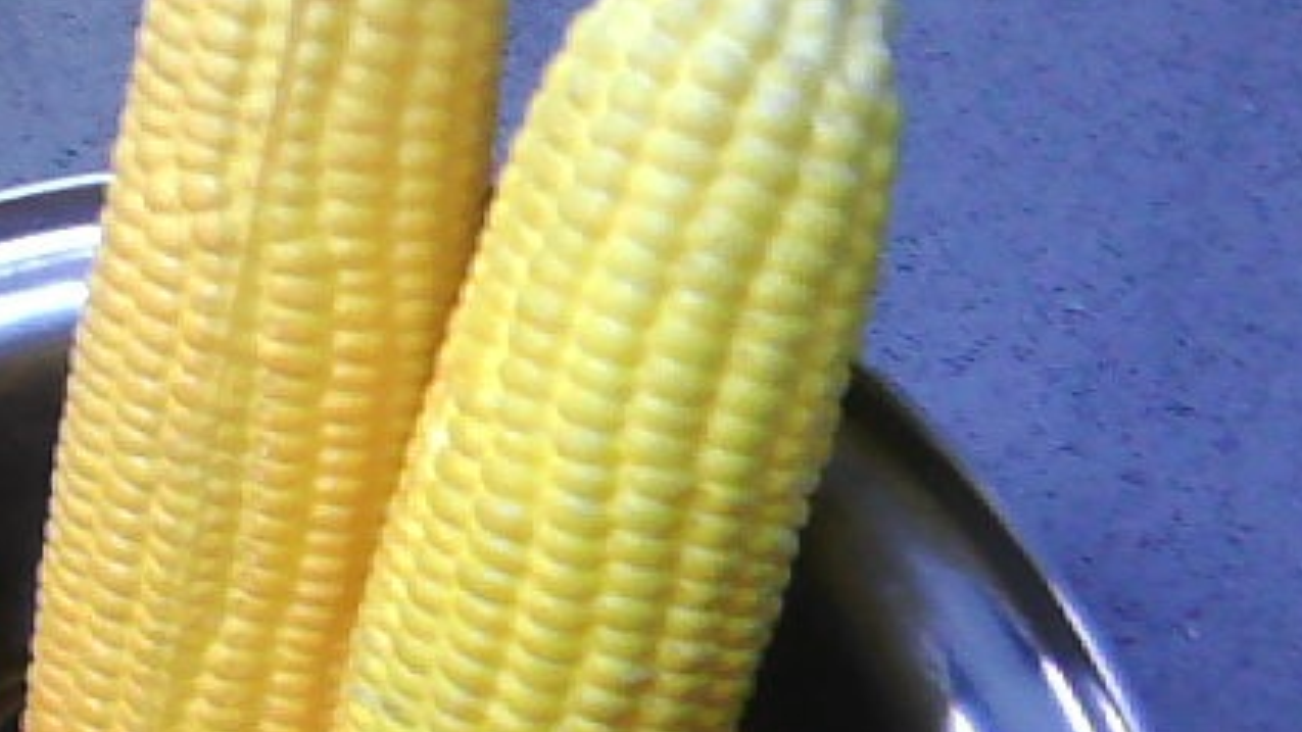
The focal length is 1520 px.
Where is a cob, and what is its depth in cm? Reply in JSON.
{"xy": [629, 411], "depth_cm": 15.6}
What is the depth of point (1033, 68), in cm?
42.4
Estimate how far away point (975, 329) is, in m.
0.372
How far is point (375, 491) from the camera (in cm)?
19.2
